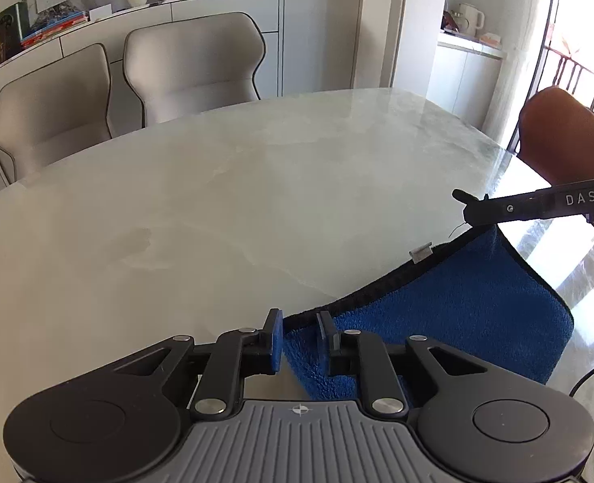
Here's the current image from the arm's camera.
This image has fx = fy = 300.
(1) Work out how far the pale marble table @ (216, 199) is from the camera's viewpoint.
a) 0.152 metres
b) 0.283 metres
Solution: b)
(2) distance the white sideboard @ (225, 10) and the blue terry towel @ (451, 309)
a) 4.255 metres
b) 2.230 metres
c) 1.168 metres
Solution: c)
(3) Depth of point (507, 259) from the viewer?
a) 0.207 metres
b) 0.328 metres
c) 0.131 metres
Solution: a)
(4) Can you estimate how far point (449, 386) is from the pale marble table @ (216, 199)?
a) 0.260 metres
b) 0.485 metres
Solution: a)
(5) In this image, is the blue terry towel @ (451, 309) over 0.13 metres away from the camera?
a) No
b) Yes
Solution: b)
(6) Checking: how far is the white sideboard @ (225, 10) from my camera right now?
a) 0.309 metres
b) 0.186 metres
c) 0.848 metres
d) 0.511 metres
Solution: c)
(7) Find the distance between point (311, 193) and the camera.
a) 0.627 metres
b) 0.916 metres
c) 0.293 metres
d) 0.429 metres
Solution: c)
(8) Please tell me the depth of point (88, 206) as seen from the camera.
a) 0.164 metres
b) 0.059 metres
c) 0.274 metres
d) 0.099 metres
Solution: c)
